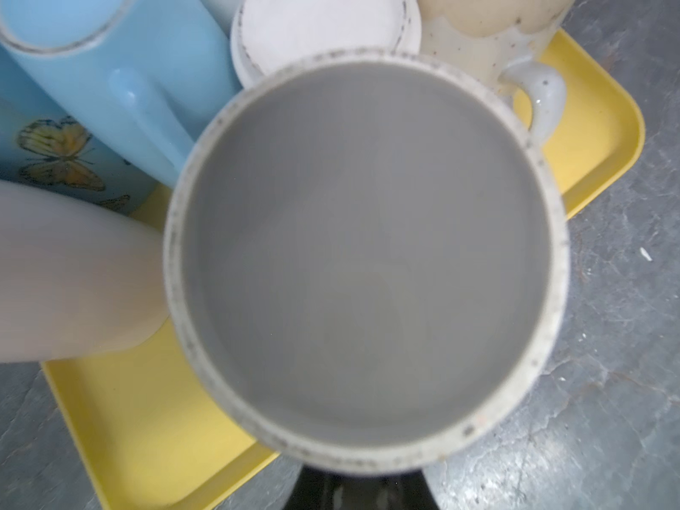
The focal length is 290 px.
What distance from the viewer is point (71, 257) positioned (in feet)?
0.44

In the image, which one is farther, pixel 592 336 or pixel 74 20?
pixel 592 336

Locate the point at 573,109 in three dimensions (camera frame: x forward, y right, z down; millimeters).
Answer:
(179, 155, -90)

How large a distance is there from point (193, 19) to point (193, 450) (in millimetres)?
208

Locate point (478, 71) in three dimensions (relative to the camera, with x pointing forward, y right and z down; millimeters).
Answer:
(135, 68, -84)

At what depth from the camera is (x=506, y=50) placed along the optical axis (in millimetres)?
125

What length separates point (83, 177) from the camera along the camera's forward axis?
16.8 cm

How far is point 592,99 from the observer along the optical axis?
176mm

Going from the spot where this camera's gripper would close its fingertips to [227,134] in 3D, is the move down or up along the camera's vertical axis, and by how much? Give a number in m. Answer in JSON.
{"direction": "up", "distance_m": 0.075}

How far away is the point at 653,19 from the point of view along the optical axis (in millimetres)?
184

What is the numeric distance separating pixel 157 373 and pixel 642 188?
32.6cm

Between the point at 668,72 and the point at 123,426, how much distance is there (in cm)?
41.4

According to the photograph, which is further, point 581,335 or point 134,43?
point 581,335

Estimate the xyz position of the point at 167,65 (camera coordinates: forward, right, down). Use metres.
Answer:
(0.115, -0.065, -0.067)

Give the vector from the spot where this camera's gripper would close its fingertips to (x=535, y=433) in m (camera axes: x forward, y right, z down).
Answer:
(0.061, 0.106, 0.044)

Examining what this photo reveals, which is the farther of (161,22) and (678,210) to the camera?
(678,210)

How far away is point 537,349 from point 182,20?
0.507 feet

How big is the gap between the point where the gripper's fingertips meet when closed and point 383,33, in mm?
137

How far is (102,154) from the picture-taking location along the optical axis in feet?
0.56

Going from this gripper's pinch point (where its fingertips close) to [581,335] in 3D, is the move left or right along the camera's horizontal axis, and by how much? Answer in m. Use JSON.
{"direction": "right", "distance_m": 0.139}

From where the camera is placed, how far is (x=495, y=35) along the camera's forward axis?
119mm

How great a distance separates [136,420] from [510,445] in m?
0.23

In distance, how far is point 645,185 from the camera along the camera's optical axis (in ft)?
0.55

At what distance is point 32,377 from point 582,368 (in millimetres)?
344

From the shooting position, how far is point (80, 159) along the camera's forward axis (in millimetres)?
161
